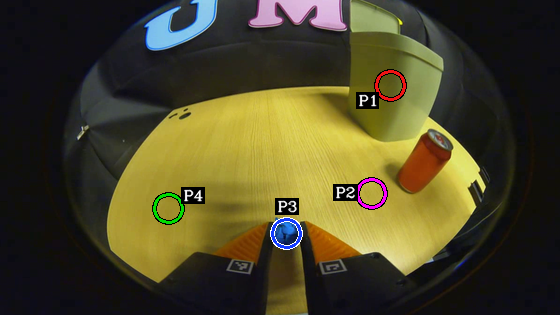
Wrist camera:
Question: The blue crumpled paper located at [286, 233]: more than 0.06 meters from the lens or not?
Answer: yes

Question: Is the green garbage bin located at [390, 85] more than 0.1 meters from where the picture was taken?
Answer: yes

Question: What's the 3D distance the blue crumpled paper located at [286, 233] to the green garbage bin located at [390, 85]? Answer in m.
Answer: 0.318 meters

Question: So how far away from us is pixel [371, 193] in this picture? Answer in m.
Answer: 0.194 meters

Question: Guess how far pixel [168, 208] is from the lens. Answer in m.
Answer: 0.192 meters

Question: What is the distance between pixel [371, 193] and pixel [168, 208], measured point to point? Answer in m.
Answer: 0.338 meters

